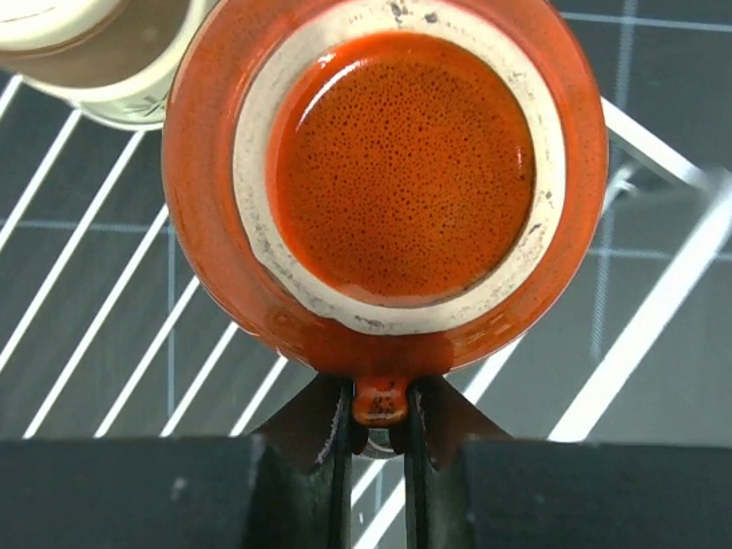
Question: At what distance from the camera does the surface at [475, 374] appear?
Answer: That's 10.0 in.

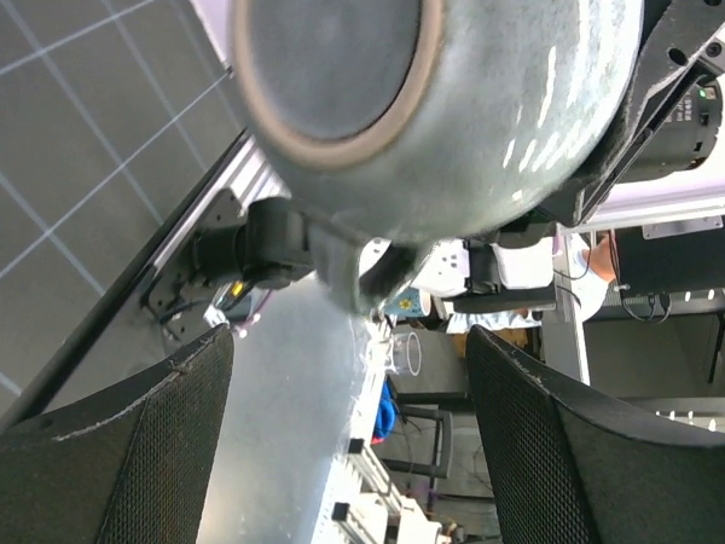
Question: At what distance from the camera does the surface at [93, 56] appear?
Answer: That's 17.1 in.

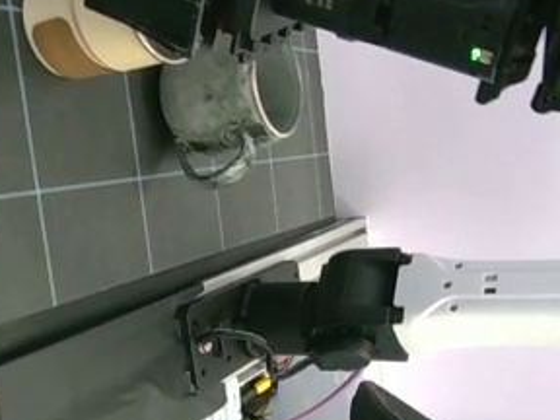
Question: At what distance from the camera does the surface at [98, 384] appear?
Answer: That's 19.0 in.

